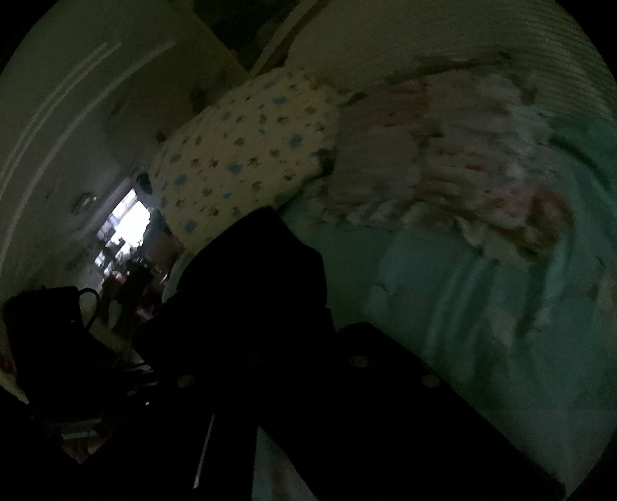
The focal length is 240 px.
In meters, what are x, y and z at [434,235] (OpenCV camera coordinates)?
(0.161, -0.024, 0.269)

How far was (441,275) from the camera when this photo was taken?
0.757 feet

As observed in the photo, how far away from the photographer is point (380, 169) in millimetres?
334

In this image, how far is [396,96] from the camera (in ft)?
0.976

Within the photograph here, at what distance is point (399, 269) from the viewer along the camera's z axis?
274 mm

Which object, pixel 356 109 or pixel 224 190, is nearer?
pixel 356 109

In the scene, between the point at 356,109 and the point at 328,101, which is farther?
the point at 328,101

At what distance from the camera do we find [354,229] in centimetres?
38.4

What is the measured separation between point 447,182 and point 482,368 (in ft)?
0.707

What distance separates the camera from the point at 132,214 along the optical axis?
4.187 m

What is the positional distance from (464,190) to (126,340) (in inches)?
168.12

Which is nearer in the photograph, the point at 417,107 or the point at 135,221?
the point at 417,107

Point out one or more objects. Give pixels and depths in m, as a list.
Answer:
- crumpled floral blanket [455, 162]: 0.231 m
- spotted pillow [247, 154]: 0.494 m

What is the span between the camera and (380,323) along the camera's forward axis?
24.8 cm

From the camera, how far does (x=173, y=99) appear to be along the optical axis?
6.218 feet

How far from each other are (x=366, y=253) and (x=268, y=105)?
1.394 ft

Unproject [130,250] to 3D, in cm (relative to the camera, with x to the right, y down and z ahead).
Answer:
(-390.5, -7.9, 423.0)

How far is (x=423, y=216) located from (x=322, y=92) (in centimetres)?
40.0
